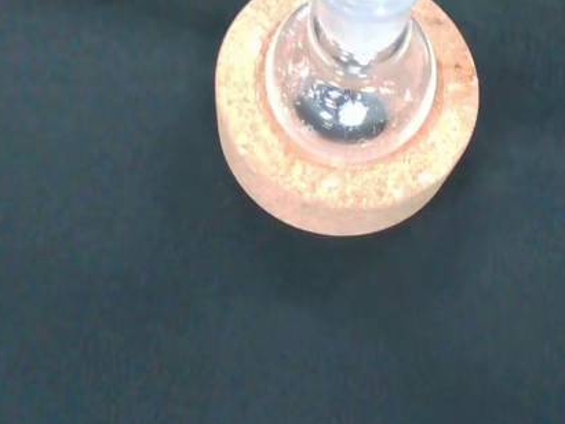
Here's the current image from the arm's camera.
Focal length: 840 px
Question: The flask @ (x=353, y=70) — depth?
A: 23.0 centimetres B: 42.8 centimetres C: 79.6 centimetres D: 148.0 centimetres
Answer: A: 23.0 centimetres

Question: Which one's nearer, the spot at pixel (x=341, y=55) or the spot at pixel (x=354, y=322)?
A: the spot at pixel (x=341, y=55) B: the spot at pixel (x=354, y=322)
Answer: A: the spot at pixel (x=341, y=55)

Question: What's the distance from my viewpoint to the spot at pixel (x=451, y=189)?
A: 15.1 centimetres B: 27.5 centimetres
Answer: B: 27.5 centimetres

